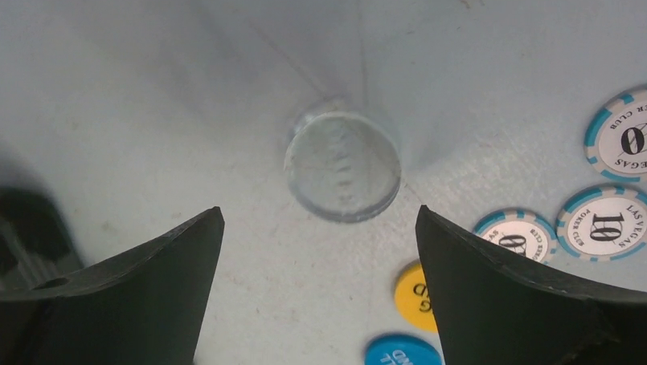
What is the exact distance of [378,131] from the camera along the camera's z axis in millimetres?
164

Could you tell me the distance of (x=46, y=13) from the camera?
172 mm

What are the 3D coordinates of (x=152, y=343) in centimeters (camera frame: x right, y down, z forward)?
(-4.4, 4.1, 8.8)

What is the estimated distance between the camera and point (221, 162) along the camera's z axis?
0.622ft

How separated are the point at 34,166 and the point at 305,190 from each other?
0.18m

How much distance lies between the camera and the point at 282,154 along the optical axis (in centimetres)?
18.0

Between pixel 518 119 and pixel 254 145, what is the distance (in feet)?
0.41

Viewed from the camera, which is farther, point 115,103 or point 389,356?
point 389,356

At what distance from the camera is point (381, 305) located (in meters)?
0.21

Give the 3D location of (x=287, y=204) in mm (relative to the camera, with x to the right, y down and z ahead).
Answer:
(-20, 12, 193)

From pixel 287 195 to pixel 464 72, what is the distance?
10.6 cm

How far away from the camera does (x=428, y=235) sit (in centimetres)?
13.4

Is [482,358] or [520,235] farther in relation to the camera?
[520,235]

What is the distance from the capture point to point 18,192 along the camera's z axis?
215 millimetres

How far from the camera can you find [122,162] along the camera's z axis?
203 millimetres

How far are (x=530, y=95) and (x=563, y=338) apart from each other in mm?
114

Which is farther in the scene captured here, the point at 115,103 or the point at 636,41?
the point at 115,103

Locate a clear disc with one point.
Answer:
(342,166)
